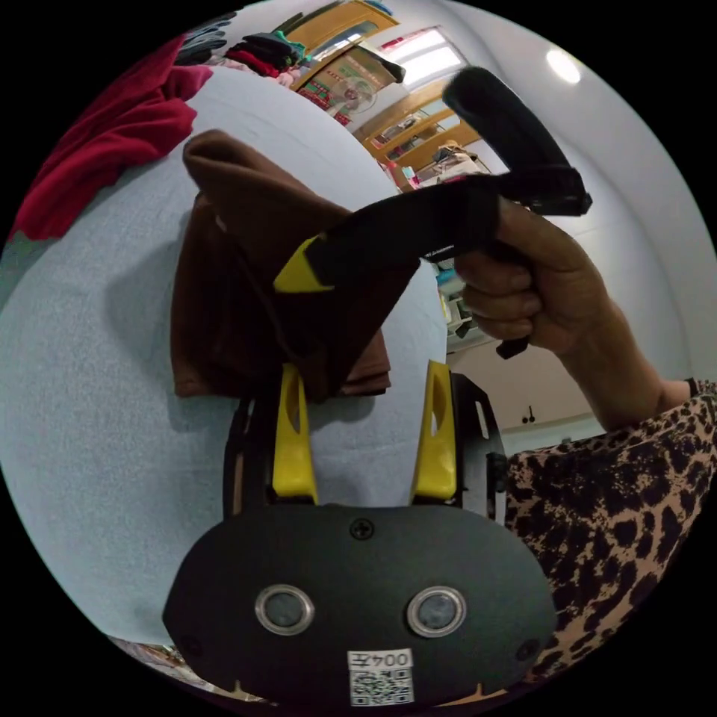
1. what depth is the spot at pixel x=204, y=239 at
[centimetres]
about 16.5 centimetres
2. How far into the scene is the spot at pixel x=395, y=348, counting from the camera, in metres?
about 0.444 metres
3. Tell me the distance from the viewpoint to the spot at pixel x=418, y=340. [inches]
about 21.6 inches
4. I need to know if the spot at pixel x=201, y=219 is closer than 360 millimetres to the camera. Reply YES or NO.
YES
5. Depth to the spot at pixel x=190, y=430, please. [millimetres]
about 148 millimetres
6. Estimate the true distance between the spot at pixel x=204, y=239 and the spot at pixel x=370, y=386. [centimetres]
about 29.8 centimetres
